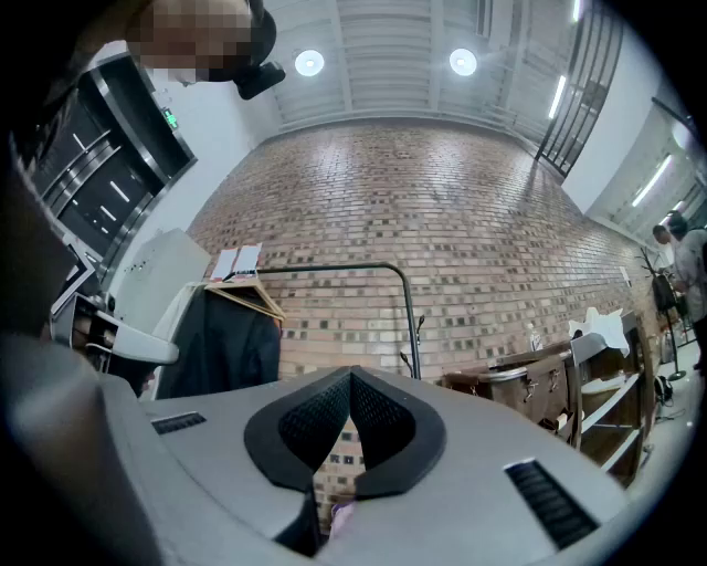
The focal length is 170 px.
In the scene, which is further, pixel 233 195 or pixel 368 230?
pixel 233 195

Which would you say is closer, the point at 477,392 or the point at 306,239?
the point at 477,392

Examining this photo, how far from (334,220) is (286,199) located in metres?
0.663

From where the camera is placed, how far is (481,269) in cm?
95.8

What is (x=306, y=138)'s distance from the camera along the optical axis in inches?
98.17

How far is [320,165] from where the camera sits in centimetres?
180.8

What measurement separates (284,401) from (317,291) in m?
0.963

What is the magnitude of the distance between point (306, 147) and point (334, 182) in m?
1.458

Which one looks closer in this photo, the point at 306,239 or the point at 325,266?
the point at 325,266

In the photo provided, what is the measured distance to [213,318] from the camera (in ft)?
1.947

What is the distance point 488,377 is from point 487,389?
4.7 cm

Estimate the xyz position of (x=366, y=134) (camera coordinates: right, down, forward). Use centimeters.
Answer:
(19.7, -247.6, 228.1)

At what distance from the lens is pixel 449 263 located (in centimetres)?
100.1

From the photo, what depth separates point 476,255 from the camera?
3.301 feet

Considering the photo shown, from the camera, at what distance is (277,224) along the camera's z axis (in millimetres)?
1346

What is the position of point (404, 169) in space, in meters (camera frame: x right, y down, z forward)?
(0.545, -1.213, 1.580)

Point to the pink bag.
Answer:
(338, 515)

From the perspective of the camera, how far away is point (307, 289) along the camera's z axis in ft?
3.349
